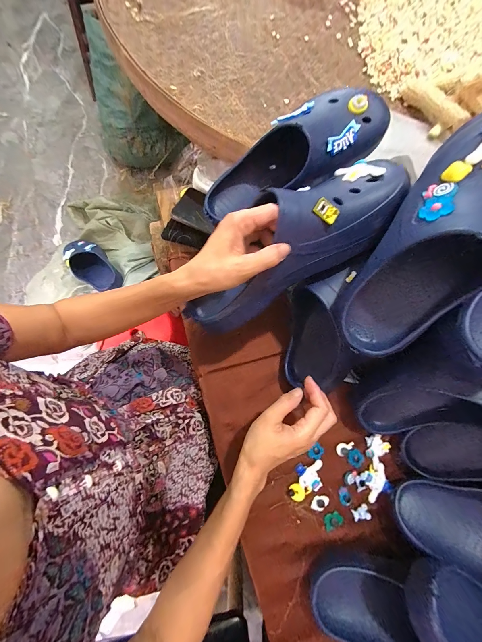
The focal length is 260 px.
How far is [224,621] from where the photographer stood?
54.0cm

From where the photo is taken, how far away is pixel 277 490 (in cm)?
40.8

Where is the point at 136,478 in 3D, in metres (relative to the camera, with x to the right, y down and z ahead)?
(-0.136, 0.206, 0.342)

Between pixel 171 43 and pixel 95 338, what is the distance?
68.2cm

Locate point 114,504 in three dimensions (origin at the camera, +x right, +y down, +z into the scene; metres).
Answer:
(-0.141, 0.206, 0.293)

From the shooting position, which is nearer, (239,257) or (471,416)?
(239,257)

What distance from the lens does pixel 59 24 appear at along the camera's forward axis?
176.0cm

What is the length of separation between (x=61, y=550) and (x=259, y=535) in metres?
0.284

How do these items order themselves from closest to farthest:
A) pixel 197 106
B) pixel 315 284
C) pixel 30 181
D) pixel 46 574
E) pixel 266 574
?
pixel 46 574, pixel 315 284, pixel 266 574, pixel 197 106, pixel 30 181

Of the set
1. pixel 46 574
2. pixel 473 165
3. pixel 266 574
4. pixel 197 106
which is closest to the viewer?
pixel 46 574

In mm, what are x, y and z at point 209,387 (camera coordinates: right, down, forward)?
(-54, 115, 450)

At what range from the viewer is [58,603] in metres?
0.197

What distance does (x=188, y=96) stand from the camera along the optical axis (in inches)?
21.26

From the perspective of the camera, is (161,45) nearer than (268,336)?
No

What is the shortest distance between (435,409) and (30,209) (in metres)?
1.813

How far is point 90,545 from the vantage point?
0.240 m

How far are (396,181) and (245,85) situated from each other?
18.65 inches

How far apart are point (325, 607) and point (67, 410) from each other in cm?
41.8

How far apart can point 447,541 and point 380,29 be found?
39.91 inches

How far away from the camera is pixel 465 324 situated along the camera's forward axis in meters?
0.247

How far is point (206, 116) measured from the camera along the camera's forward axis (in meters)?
0.530

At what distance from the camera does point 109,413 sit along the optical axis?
350 mm

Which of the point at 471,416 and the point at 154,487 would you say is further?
the point at 154,487
